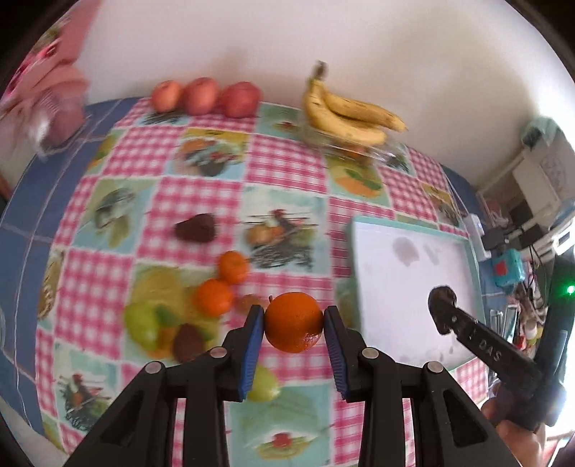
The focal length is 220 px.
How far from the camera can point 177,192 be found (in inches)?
10.42

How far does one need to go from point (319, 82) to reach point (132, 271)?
0.391m

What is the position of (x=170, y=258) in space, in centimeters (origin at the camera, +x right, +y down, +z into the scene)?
(-14.3, 0.6, 23.2)

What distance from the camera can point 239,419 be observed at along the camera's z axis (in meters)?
0.182

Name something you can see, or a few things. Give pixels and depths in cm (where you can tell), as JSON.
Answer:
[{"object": "tray", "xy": [413, 272], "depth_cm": 31.1}, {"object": "teal box", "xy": [507, 269]}, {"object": "green pear", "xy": [264, 386], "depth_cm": 17.8}, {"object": "orange tangerine", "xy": [294, 320], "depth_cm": 10.9}, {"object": "dark wrinkled fruit", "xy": [196, 228], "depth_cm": 22.9}]

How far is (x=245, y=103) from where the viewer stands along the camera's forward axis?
1.060ft

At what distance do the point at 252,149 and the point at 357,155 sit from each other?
0.624 feet

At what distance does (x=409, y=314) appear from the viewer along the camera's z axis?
0.280 meters

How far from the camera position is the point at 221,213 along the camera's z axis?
27.1 centimetres

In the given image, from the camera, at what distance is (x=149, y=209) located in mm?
246

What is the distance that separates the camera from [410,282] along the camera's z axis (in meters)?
0.302

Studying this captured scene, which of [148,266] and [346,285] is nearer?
[148,266]

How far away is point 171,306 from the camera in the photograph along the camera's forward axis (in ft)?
0.699

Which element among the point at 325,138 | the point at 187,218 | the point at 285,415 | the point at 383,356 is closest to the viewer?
the point at 383,356

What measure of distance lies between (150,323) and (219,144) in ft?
0.920

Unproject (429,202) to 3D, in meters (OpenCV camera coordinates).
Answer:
(0.296, -0.109, 0.396)

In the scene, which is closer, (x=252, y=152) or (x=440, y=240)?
(x=252, y=152)

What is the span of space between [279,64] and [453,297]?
48.5 centimetres
